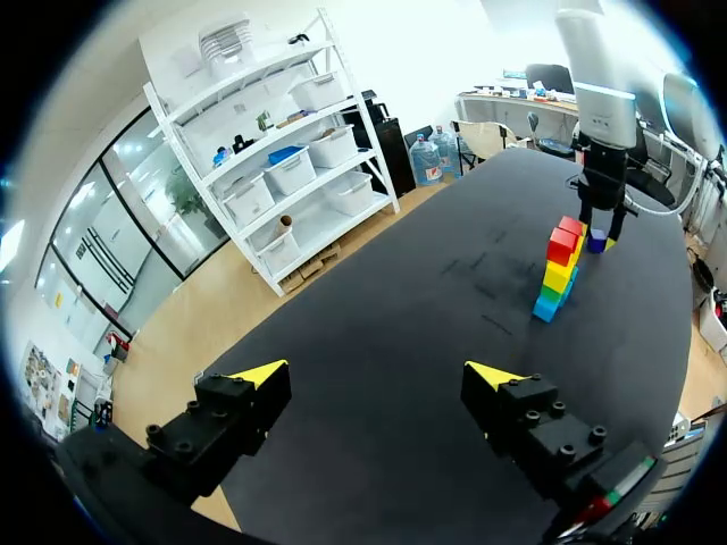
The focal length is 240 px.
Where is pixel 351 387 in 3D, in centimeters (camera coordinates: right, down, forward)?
(-3.1, 15.0, 30.0)

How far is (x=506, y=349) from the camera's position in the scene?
267 millimetres

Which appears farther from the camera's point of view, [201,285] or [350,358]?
[201,285]

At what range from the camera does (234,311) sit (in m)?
1.695

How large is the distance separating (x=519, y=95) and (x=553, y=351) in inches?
100.31

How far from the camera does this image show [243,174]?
1430 millimetres

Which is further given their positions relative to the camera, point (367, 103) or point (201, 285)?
point (201, 285)

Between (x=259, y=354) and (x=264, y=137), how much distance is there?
1297 mm

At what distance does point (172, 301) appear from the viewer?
2.237 m

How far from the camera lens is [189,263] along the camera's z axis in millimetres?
2469

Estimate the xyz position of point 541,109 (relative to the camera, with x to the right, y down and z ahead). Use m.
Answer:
(1.920, -1.931, 1.719)

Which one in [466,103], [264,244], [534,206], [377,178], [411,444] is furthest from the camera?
[466,103]

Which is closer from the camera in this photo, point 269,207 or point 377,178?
point 269,207

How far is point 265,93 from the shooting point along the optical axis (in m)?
1.219

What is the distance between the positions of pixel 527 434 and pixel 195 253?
11.194 feet

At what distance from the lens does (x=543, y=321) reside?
26.9 cm

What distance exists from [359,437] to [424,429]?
0.080m

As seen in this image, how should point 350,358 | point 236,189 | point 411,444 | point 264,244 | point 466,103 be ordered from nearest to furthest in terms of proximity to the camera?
1. point 411,444
2. point 350,358
3. point 236,189
4. point 264,244
5. point 466,103

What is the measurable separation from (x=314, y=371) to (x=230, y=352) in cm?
21.8

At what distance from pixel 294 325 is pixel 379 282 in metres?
0.172

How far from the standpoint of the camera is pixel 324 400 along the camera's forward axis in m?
0.296

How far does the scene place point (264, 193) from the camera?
1245 millimetres

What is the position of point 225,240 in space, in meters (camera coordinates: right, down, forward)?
(-1.931, -0.483, 2.651)
